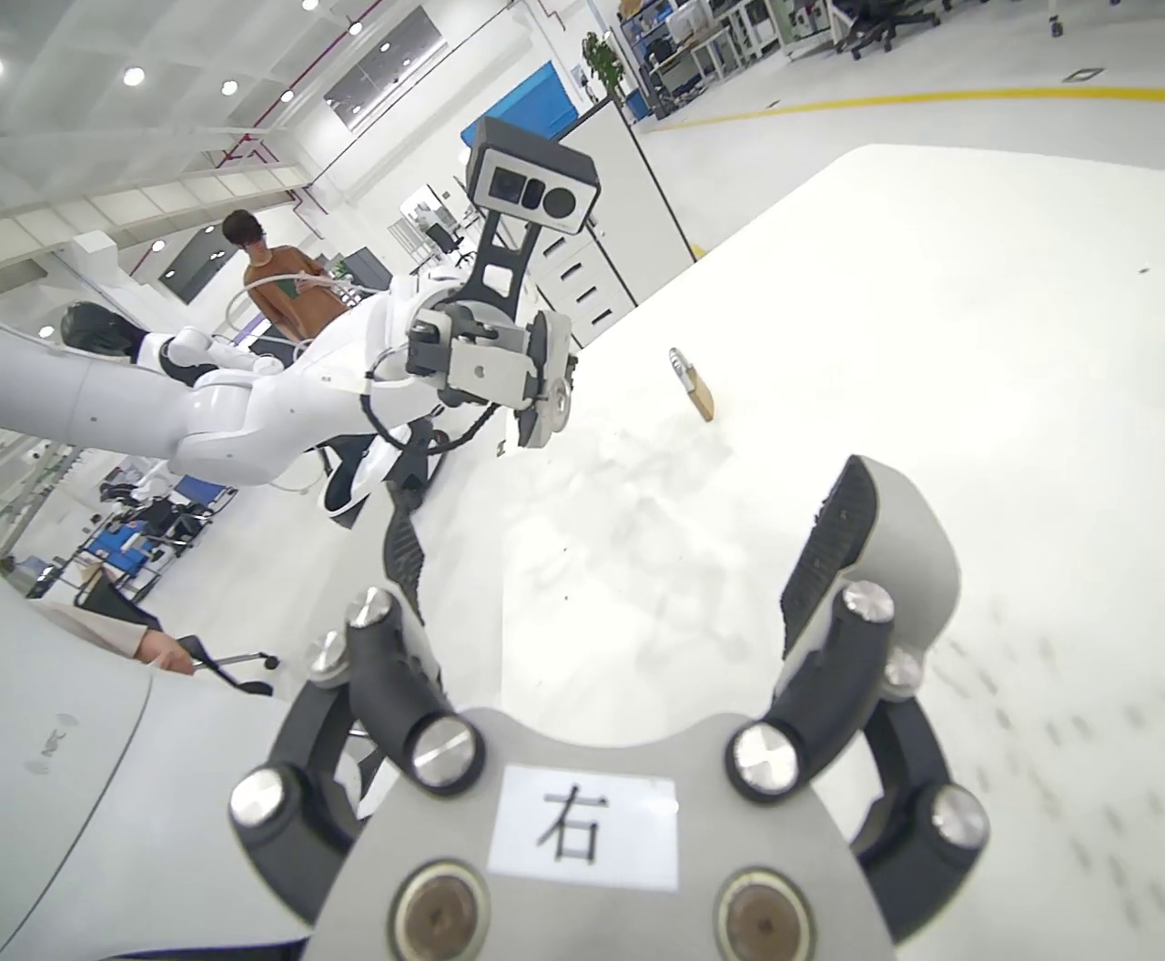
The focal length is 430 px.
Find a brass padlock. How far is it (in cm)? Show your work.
Pixel: (696, 390)
Edges: (670, 348), (714, 416)
Apparent size = sqrt((714 - 670)**2 + (416 - 348)**2) = 81 px
True size ~ 6.9 cm
Depth = focal length * true size / apparent size = 430 * 6.9 / 81 = 36.6 cm
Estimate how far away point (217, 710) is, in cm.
32.9
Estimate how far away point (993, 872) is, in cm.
12.5
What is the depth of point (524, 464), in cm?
53.9
